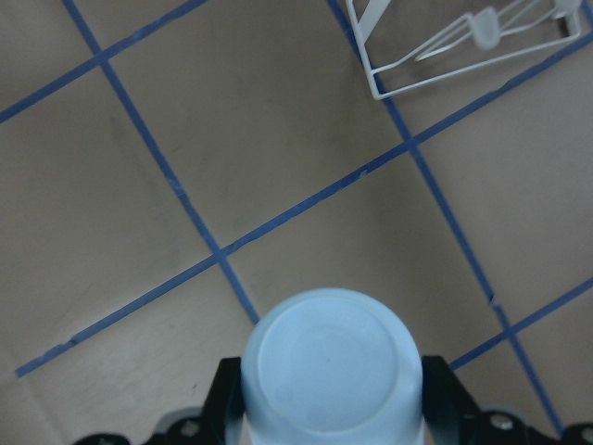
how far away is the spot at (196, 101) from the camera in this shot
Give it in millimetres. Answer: 452 mm
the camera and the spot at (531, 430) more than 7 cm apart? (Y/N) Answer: Y
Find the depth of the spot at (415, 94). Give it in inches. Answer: 18.2 in
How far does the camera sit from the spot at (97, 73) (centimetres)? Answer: 44.6 cm
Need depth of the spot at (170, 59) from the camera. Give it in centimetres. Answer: 44.9 cm
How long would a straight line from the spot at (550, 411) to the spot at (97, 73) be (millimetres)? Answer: 621 mm
